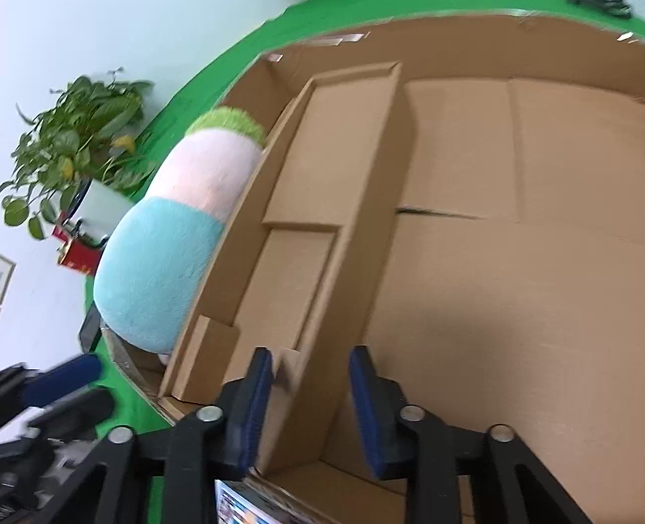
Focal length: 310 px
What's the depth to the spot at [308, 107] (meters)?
0.197 meters.
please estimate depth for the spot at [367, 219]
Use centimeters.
15.4 centimeters.
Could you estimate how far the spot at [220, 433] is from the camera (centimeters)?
7.2 centimeters.
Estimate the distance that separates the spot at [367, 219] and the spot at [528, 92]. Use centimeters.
20.3 centimeters.
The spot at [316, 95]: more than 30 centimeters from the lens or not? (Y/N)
N.
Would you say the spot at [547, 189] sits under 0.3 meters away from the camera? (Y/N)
Y.
